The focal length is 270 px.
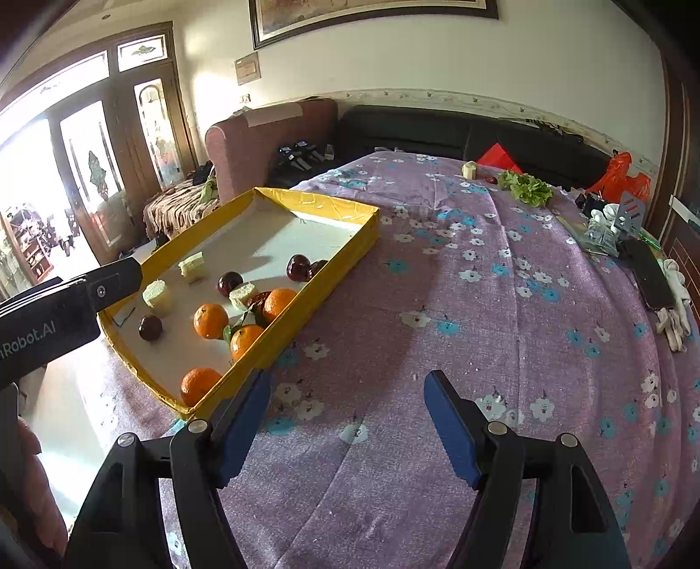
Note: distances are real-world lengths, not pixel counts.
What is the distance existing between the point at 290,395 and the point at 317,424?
3.3 cm

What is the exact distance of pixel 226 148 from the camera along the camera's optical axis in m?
1.046

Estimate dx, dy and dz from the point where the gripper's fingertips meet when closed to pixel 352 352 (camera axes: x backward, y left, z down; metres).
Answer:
(-0.094, -0.005, 0.004)

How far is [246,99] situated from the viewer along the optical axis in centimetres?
183.6

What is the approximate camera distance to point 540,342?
0.207 metres

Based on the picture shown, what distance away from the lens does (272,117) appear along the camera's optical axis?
117.1cm

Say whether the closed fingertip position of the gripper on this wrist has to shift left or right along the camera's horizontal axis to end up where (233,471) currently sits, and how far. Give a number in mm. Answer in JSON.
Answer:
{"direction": "left", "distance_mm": 36}

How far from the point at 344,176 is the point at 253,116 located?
997 millimetres

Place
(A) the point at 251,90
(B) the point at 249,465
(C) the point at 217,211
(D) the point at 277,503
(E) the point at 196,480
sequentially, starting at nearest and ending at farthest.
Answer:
(E) the point at 196,480
(D) the point at 277,503
(B) the point at 249,465
(C) the point at 217,211
(A) the point at 251,90

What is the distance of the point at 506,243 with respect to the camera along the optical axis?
0.316 metres

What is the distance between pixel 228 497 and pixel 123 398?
148mm

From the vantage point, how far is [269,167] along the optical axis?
131.2 cm

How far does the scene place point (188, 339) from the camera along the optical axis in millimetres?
235

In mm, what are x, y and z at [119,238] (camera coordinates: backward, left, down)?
(-2075, 2450, -697)

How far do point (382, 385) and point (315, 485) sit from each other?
0.296ft

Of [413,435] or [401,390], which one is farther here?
[401,390]

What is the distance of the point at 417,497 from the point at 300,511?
7.4 centimetres

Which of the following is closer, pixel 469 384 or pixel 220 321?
pixel 469 384

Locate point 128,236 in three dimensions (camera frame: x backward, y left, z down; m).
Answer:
(-2.172, 2.381, -0.737)

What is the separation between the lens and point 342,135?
147.1 cm

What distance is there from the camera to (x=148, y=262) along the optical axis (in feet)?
0.906

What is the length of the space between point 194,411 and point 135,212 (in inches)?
123.91

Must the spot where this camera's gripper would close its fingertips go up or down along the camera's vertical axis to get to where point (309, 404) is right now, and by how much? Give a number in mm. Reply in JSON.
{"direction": "down", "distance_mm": 39}

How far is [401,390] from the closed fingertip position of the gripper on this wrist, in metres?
0.082

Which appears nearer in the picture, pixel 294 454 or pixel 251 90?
pixel 294 454

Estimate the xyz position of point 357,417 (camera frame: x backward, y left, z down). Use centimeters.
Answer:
(-18.1, -0.8, 8.2)

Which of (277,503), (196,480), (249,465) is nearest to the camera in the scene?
(196,480)
